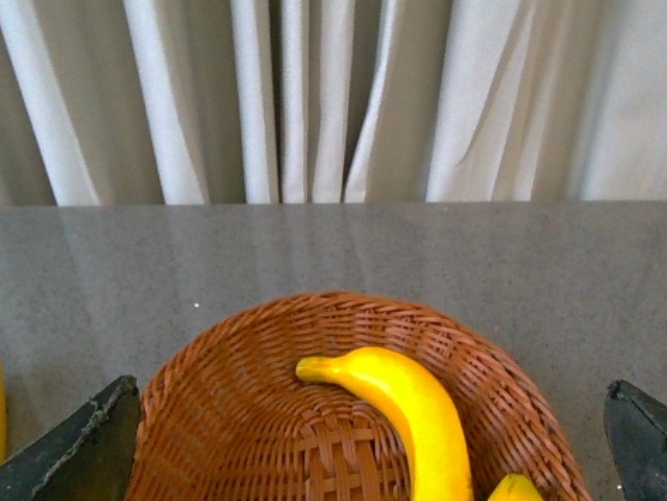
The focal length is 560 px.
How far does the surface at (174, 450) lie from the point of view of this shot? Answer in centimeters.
Around 31.0 centimeters.
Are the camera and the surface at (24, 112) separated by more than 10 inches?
yes
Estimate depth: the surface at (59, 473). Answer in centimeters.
7.2 centimeters.
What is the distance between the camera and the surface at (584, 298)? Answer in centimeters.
It's 49.8 centimeters away.
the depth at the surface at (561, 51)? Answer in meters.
It's 0.565 meters away.
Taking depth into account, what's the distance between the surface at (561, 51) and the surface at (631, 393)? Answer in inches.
21.6 inches
